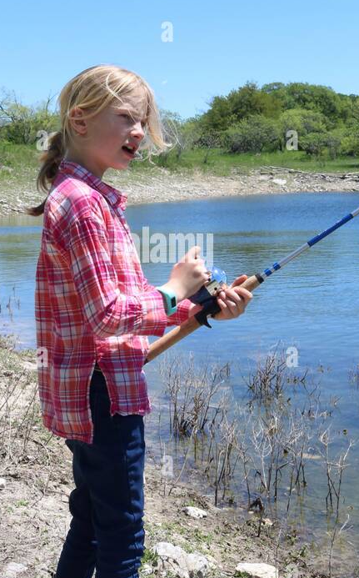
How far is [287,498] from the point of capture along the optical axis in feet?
20.6

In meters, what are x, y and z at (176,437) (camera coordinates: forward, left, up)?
(7.48, 0.03, -1.26)

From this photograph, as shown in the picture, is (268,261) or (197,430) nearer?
(197,430)

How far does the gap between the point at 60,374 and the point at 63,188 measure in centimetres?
56

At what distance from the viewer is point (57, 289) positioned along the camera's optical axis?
2667 mm

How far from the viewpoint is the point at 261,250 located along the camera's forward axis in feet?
76.8

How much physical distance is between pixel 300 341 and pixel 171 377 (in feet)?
11.2

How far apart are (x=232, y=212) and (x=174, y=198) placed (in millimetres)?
10434

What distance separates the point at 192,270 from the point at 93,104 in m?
0.59

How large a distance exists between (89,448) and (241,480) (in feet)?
13.5

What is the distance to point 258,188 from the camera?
58443 millimetres

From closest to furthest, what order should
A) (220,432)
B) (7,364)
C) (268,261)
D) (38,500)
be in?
(38,500) → (220,432) → (7,364) → (268,261)

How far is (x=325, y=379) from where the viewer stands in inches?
377

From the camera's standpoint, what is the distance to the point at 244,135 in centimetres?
7338

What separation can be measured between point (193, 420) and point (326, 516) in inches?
72.7

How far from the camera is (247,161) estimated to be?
66879mm

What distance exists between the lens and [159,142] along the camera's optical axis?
286 cm

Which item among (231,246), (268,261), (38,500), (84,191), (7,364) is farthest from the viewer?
(231,246)

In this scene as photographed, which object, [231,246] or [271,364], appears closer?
[271,364]

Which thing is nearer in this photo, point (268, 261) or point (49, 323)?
point (49, 323)

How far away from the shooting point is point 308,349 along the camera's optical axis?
437 inches

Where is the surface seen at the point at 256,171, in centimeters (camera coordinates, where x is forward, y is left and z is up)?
(6260, -544, 835)

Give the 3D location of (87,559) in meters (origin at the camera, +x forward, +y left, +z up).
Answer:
(2.93, 0.31, -0.90)
